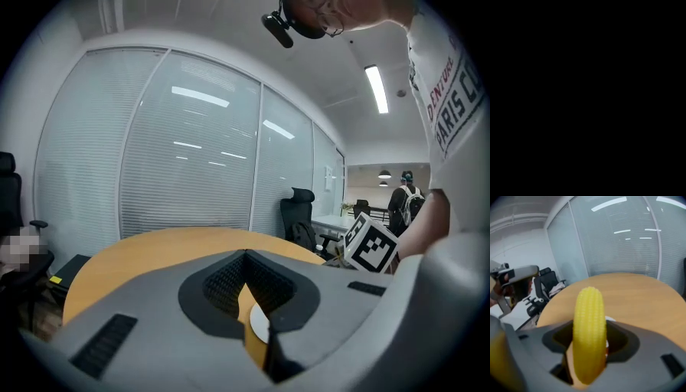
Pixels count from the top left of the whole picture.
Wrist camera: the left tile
Who is nearer to the camera, point [265, 226] or point [296, 148]? Answer: point [265, 226]
Who is nearer to the camera, point [182, 253] or point [194, 123]? Answer: point [182, 253]
Depth reading at point [189, 171]? Give it in millimetres. Digits only. Answer: 801
What is the true 3D distance from point [182, 253] to point [213, 181]? Give it in millimetres. Digits only. Answer: 576
how far point [189, 171] from point [221, 150]
Give it in millimetres. Digits only. Answer: 309
How far is point [296, 148] to point [265, 226]? Give it in millimetres. Digits only. Answer: 1072
